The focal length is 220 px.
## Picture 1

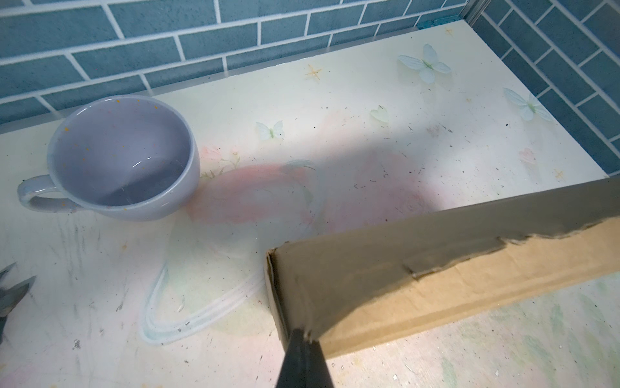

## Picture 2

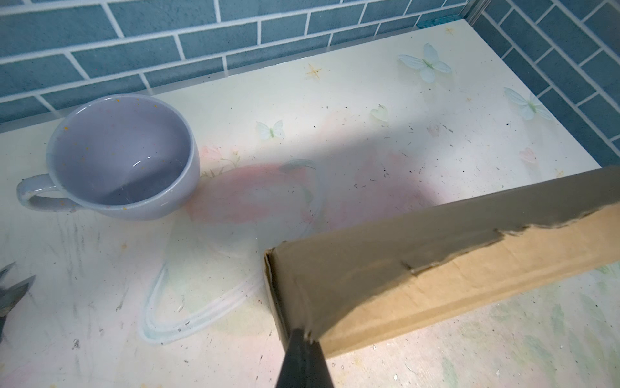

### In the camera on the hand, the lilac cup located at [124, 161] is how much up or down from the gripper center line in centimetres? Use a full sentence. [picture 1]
To line the gripper up with the lilac cup located at [124, 161] in its own frame, it must move 2.3 cm up.

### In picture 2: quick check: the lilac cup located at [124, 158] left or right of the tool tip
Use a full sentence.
Relative to the gripper, the lilac cup located at [124, 158] is on the left.

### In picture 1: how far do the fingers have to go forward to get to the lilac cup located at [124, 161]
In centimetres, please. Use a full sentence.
The lilac cup located at [124, 161] lies ahead of the gripper tips, along the gripper axis, by 19.8 cm.

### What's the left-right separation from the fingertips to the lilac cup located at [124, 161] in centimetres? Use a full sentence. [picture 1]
Centering the tool tip on the lilac cup located at [124, 161] calls for a sideways translation of 20.9 cm to the left.

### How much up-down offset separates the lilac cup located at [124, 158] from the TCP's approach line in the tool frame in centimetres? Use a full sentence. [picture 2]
To line the gripper up with the lilac cup located at [124, 158] in its own frame, it must move 2.6 cm up.

